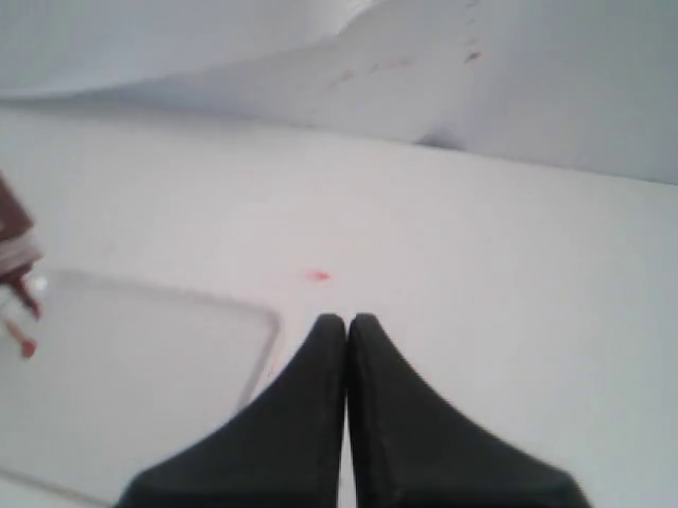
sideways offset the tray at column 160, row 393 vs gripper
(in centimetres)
left 14.0
